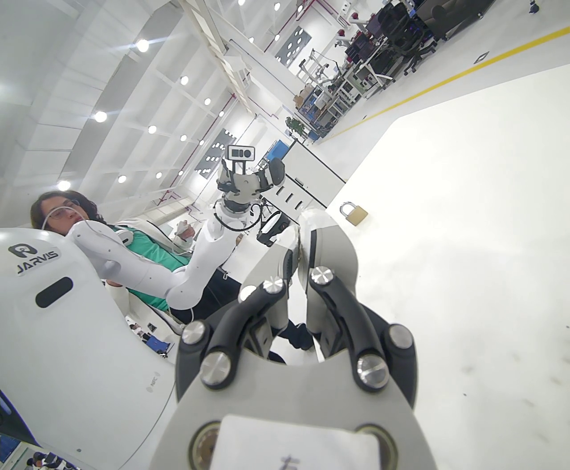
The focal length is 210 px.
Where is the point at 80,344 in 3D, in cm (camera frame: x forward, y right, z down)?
(30.7, -32.7, 19.8)

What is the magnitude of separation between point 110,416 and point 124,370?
2.74 inches

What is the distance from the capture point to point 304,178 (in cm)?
248.8

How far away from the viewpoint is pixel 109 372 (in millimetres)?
322

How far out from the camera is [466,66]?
82.00 inches

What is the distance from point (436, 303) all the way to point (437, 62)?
13.747 feet

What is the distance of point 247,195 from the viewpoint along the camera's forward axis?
0.47 metres

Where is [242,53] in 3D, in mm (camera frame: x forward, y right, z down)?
(4959, -1014, -4068)

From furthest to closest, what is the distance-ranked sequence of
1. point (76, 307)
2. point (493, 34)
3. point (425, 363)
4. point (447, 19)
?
point (447, 19) → point (493, 34) → point (76, 307) → point (425, 363)

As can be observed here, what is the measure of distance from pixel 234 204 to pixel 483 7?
453.5cm

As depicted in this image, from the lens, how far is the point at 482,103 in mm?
374

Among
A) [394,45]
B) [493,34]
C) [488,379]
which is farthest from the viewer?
[394,45]

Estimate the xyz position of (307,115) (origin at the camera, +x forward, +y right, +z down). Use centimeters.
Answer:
(612.6, 67.1, -310.9)

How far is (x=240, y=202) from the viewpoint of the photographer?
1.554ft

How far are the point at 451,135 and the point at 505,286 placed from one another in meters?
0.34

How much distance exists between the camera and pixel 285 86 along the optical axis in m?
5.31

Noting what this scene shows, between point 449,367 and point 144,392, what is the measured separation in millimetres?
462

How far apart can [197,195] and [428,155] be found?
267.57 inches

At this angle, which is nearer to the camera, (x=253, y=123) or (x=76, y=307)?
(x=76, y=307)

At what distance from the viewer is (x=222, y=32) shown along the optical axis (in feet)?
14.90

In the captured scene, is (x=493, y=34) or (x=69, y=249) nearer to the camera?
(x=69, y=249)

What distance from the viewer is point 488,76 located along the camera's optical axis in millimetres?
1611

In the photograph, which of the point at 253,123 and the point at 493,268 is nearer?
the point at 493,268
